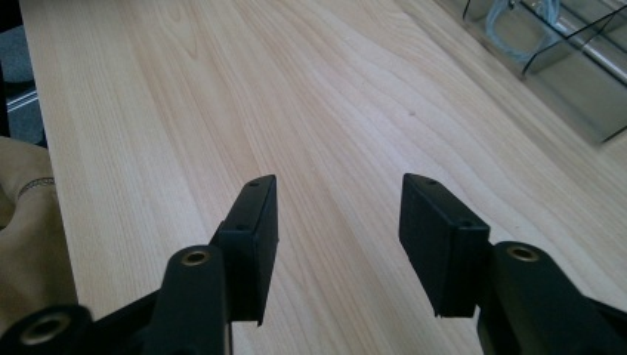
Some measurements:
### Give the pixel coordinates of the box.
570,67

